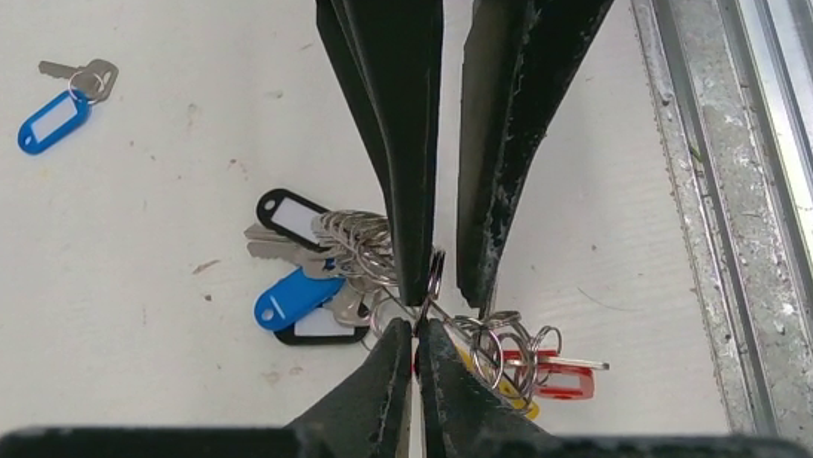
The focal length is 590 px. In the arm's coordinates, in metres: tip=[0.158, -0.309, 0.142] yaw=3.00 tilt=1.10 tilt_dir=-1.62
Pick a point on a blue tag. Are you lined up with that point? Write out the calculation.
Blue tag: pixel (67, 112)
Going straight down, the gripper lands at: (471, 355)
Error right in the picture ≈ -0.227 m
Error up in the picture ≈ 0.134 m
Picture right, in the arm's axes = (cos(yaw), sin(yaw)) = (cos(3.00), sin(3.00)) = (-0.990, 0.141)
Picture up, in the arm's axes = (-sin(yaw), cos(yaw)) = (-0.141, -0.990)
Move = error right · picture right + error up · picture up = -0.227 · (-0.990, 0.141) + 0.134 · (-0.141, -0.990) = (0.206, -0.165) m
New position = tip + move = (0.158, -0.309) + (0.206, -0.165) = (0.364, -0.474) m
Distance to move = √(0.206² + (-0.165)²) = 0.264 m
Lined up (within 0.02 m)? 0.264 ≥ 0.02, so no
